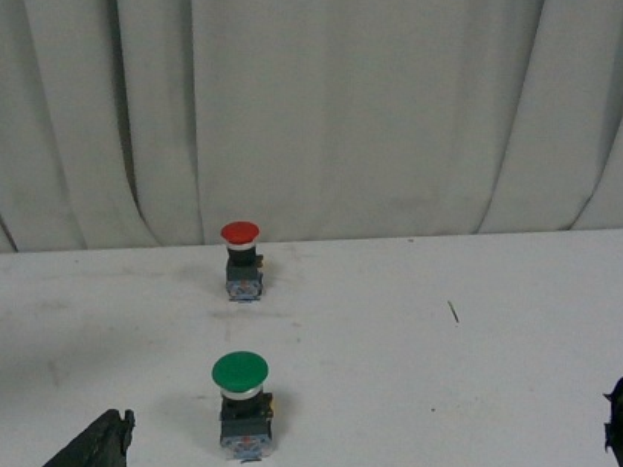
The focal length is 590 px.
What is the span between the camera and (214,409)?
0.466 metres

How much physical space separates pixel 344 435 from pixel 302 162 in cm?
31.6

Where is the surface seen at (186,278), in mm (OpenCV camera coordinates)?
(-137, 50, 646)

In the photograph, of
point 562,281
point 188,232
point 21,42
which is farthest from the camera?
point 188,232

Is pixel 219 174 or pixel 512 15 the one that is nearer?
pixel 512 15

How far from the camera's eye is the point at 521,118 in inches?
25.09

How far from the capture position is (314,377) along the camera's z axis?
1.641 feet

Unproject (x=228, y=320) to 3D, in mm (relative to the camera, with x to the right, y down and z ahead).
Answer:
(-82, 86, 576)

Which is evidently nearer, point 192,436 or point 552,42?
point 192,436

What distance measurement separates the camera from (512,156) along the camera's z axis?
663 millimetres

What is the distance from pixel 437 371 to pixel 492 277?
176mm

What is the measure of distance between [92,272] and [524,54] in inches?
20.26

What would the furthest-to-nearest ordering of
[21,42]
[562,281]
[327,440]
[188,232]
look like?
[188,232] > [562,281] > [21,42] > [327,440]

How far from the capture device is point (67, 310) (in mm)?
597

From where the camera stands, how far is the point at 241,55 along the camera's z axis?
0.587 meters

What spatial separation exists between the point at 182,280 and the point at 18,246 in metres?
0.220

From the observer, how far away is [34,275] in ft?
2.162

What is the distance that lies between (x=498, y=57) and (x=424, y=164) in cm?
13.0

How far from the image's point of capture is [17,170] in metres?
0.641

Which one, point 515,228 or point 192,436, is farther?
point 515,228

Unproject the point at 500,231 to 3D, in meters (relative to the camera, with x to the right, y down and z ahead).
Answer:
(0.229, -0.002, 0.724)

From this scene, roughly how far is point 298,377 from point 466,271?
0.815 ft

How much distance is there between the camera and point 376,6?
1.891 feet
